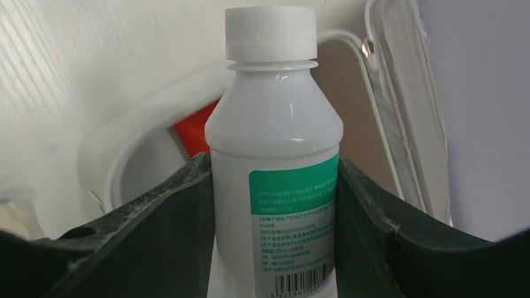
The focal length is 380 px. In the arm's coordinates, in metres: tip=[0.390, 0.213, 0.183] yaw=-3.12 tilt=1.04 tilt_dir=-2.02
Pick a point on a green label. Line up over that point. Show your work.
Green label: at (287, 190)
Where the gripper would land: (140, 141)
Offset right in the picture ≈ -0.023 m, ignoring height (the point only appears right of the landing spot because of the viewpoint)
Offset up in the picture ≈ -0.003 m
Picture right, in the arm's axes = (cos(yaw), sin(yaw)) = (cos(-3.12), sin(-3.12)) = (-1.000, -0.022)
Picture up, in the arm's axes = (-sin(yaw), cos(yaw)) = (0.022, -1.000)
Move = offset right * picture right + offset up * picture up = -0.023 * (-1.000, -0.022) + (-0.003) * (0.022, -1.000) = (0.023, 0.004) m
Target = tip + move = (0.390, 0.213) + (0.023, 0.004) = (0.413, 0.217) m
Distance to move = sqrt(0.023^2 + 0.004^2) = 0.023 m
Lined up before moving (within 0.02 m)? 0.023 >= 0.02, so no
